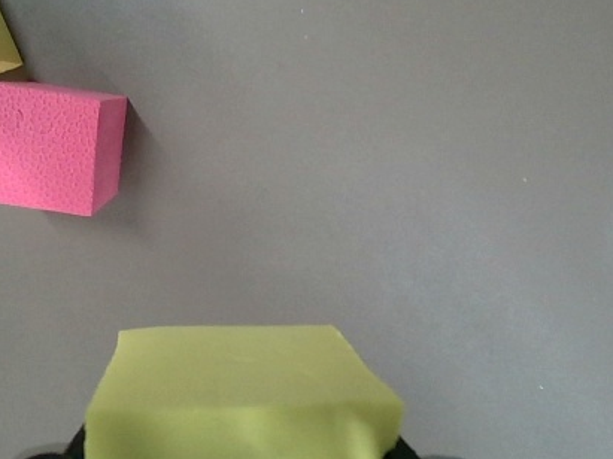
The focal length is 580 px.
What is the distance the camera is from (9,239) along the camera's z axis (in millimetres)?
351

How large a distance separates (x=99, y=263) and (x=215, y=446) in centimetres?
27.4

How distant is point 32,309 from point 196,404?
0.295 m

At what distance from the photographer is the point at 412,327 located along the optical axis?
39.4cm

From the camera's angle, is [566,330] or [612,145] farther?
[566,330]

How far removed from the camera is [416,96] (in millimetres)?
354

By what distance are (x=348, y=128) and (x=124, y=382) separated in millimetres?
260

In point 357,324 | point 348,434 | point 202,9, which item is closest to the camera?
point 348,434

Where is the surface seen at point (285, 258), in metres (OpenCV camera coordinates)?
(-0.014, 0.019, 0.373)

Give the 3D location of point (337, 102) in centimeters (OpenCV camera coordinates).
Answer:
(1.9, -7.7, 35.1)

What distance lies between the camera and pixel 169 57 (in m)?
0.334

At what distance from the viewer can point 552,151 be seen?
1.219ft

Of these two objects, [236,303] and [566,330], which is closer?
[236,303]

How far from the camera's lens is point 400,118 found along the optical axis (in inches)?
14.05

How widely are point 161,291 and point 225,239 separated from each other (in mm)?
54

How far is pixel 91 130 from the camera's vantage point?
281 mm

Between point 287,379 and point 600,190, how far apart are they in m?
0.325

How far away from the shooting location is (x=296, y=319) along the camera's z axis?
1.260 ft

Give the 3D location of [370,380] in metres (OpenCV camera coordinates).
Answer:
(0.014, 0.034, 0.131)

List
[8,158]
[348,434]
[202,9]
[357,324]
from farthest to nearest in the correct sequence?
[357,324], [202,9], [8,158], [348,434]

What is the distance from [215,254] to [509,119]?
202mm

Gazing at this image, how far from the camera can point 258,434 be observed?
11.4 cm

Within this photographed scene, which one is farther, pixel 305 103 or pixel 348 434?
pixel 305 103
